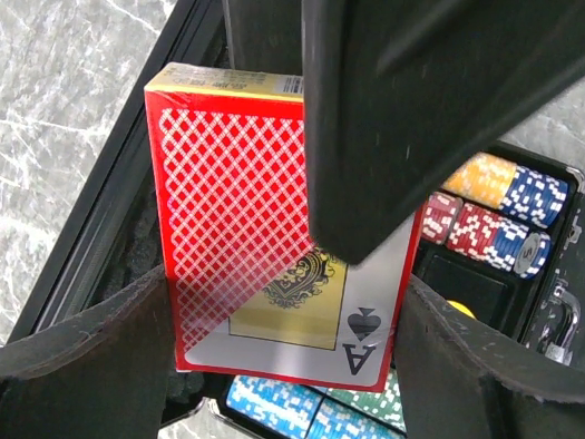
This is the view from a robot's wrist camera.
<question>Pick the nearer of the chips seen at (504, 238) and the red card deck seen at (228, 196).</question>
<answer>the red card deck</answer>
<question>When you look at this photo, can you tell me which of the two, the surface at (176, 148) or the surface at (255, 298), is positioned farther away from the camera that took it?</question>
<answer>the surface at (255, 298)</answer>
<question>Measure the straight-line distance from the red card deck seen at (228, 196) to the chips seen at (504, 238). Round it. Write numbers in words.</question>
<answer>thirty centimetres</answer>
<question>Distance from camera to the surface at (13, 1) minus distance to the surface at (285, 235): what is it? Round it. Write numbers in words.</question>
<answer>forty-three centimetres</answer>
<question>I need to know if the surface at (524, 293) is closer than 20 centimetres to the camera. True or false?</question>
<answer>false</answer>
